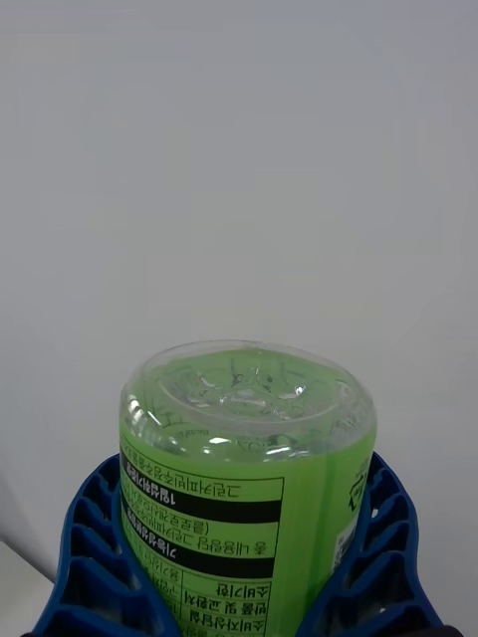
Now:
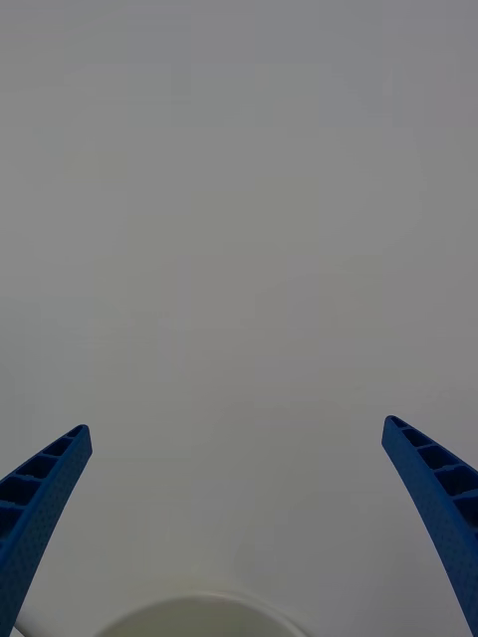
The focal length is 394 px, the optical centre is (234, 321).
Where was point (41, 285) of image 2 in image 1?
[27, 291]
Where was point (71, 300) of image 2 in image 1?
[63, 305]
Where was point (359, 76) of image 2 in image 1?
out of view
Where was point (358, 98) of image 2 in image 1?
out of view
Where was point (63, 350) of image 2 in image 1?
[65, 362]
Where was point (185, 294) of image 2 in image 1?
[190, 290]
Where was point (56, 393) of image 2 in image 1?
[67, 408]
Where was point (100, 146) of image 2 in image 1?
[59, 114]
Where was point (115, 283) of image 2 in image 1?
[107, 282]
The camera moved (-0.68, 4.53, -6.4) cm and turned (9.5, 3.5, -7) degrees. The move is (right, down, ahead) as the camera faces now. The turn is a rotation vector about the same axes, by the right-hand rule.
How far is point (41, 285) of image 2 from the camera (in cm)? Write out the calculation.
Same point in image 1: (27, 291)
Lens distortion: small
Corrected for the turn = (27, 291) rotated by (-9.5, -3.5, 7) degrees = (-2, 329)
Parallax in y = 329 - 285 = 44 px
Pixels from centre = 329 - 321 = 8 px
Depth = (focal length * move down - pixels from centre * move ahead) / parallax = (394 * 4.53 - 8 * (-6.4)) / 44 = (1784.82 - (-51.2)) / 44 = 1836.02 / 44 = 41.7 cm
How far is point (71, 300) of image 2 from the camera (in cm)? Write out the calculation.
Same point in image 1: (63, 305)
Lens distortion: small
Corrected for the turn = (63, 305) rotated by (-9.5, -3.5, 7) degrees = (32, 348)
Parallax in y = 348 - 300 = 48 px
Pixels from centre = 348 - 321 = 27 px
Depth = (focal length * move down - pixels from centre * move ahead) / parallax = (394 * 4.53 - 27 * (-6.4)) / 48 = (1784.82 - (-172.8)) / 48 = 1957.62 / 48 = 40.8 cm
